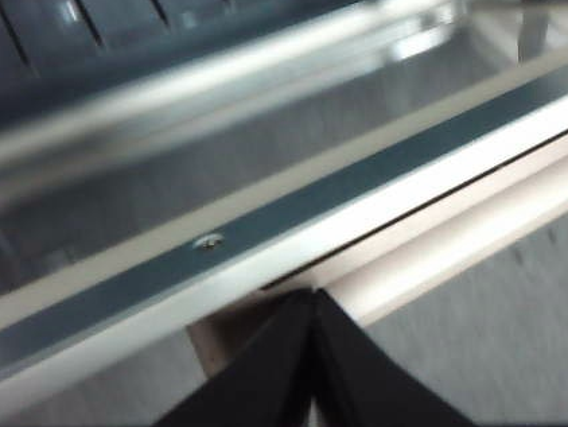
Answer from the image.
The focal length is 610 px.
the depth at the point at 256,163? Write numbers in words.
twenty-seven centimetres
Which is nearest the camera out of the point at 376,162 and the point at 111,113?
the point at 376,162
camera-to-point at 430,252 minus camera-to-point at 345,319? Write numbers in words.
three centimetres
